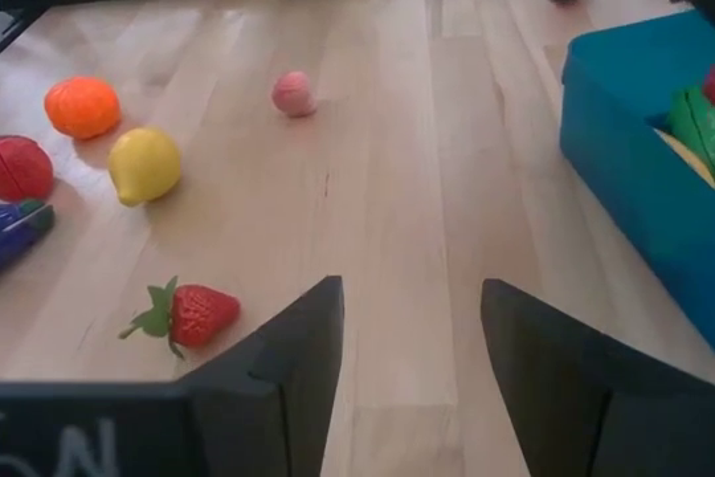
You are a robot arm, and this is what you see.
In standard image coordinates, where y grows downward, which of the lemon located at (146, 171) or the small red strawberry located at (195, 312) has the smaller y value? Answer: the lemon
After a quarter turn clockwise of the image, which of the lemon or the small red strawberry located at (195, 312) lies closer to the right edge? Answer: the lemon
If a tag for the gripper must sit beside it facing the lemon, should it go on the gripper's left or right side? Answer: left
